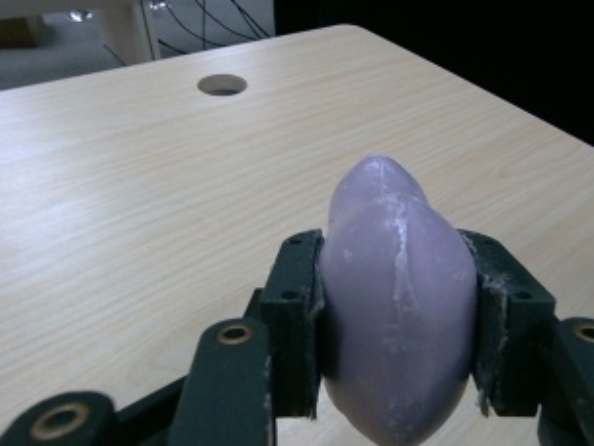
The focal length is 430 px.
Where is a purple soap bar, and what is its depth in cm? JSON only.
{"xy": [395, 257], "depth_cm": 7.5}
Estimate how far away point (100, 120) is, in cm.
37.7
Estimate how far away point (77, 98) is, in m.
0.399
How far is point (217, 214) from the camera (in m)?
0.306
